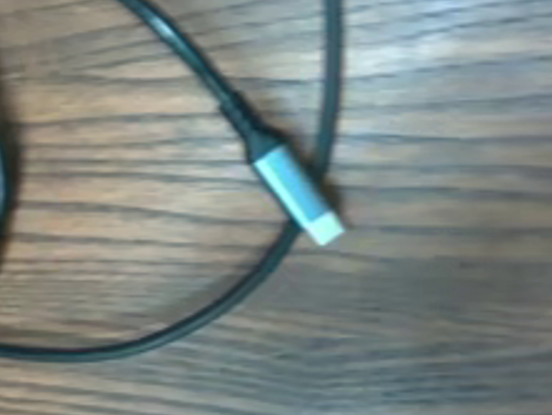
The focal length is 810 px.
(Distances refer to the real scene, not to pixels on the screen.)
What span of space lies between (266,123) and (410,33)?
4.0cm

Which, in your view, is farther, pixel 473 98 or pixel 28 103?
pixel 28 103

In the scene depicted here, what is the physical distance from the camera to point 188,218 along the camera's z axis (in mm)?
217

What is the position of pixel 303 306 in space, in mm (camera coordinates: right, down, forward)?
(6, 26, 214)

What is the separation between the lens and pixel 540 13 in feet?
0.64

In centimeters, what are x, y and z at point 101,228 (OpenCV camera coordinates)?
(-4.9, 0.6, 22.2)

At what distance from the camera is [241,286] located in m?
0.21

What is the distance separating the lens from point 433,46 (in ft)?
0.66

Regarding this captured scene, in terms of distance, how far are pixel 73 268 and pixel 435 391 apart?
102 mm

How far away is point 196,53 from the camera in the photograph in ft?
0.68

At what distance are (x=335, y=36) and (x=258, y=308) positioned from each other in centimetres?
7.2

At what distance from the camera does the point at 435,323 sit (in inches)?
8.21

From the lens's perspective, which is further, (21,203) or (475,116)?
(21,203)

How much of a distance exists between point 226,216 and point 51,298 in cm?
5.8

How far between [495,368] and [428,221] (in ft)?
0.13

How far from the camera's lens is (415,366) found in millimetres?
211

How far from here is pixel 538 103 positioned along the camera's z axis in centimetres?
19.8

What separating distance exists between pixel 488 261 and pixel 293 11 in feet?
0.25

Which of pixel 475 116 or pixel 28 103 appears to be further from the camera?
pixel 28 103

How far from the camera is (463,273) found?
8.10 inches

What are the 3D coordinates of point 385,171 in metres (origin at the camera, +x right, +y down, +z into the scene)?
(0.026, -0.009, 0.206)
